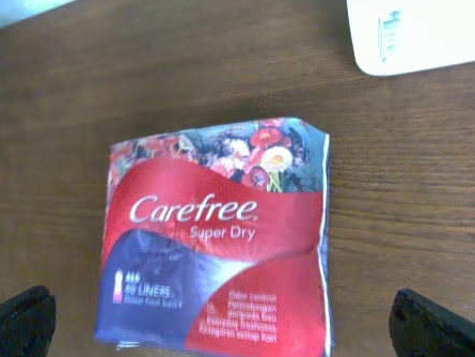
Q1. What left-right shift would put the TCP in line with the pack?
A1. The left-right offset of the pack with respect to the end effector is 0.3cm left.

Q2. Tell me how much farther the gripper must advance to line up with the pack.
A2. The forward offset of the pack from the gripper's fingertips along the gripper's pointing direction is 6.5cm.

